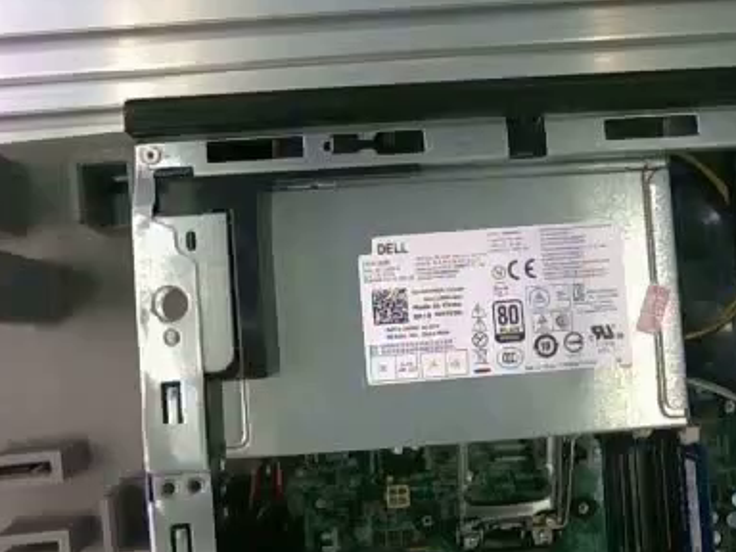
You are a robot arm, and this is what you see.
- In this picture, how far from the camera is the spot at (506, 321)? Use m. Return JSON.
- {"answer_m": 0.221}
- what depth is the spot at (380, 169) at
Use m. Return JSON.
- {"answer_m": 0.215}
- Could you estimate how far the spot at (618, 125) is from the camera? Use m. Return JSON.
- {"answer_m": 0.218}
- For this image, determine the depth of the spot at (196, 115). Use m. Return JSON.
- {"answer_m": 0.206}
